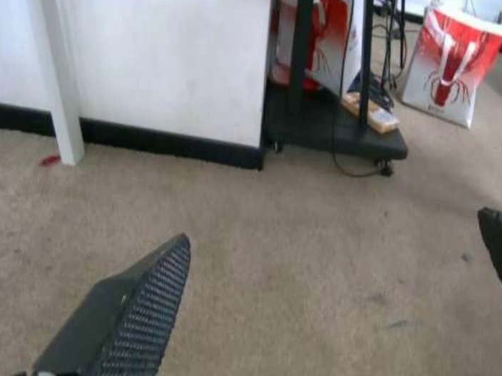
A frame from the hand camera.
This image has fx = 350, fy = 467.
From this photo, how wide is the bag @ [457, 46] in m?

about 0.274 m

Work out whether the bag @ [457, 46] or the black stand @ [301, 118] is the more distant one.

the bag

